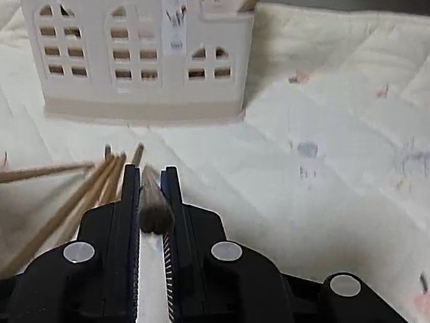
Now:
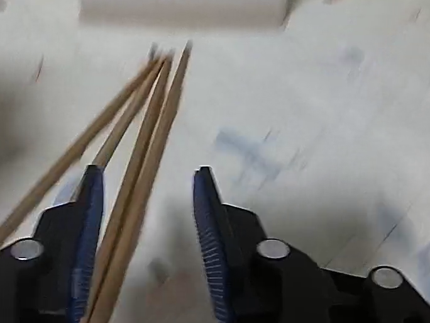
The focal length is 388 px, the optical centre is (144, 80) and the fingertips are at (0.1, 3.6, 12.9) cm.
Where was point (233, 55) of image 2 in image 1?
[183, 156]
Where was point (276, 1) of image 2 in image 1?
[232, 95]
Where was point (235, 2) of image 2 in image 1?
[189, 99]
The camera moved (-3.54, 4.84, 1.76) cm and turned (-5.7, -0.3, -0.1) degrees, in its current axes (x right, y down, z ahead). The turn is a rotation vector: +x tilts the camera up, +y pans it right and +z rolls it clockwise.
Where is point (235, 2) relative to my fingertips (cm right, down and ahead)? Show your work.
Match in image 1: (189, 99)
Lens distortion: small
With the camera's turn undone = (189, 99) rotated by (5.7, 0.3, 0.1) degrees = (191, 60)
Parallax in y = 60 − 2 = 58 px
Pixels from centre = 60 − 80 = -20 px
Depth = (focal length × move down − pixels from centre × move ahead) ÷ parallax = (388 × 4.84 − (-20) × 1.76) ÷ 58 = (1877.92 − (-35.2)) ÷ 58 = 1913.12 ÷ 58 = 33.0 cm
Right of the camera ≈ 8.0 cm
Down from the camera ≈ -6.9 cm
Offset = (right, down, depth) − fingertips = (8.0, -6.9, 33.0) − (0.1, 3.6, 12.9) = (7.9, -10.5, 20.1) cm
Between the fingers? no
